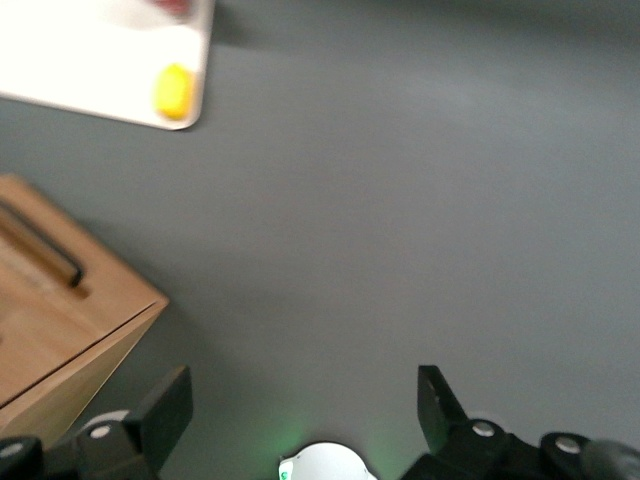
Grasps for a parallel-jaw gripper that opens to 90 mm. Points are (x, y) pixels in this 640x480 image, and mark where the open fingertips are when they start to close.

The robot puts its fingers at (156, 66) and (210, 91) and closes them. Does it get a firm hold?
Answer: Yes

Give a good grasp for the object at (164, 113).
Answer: [[151, 86], [207, 99]]

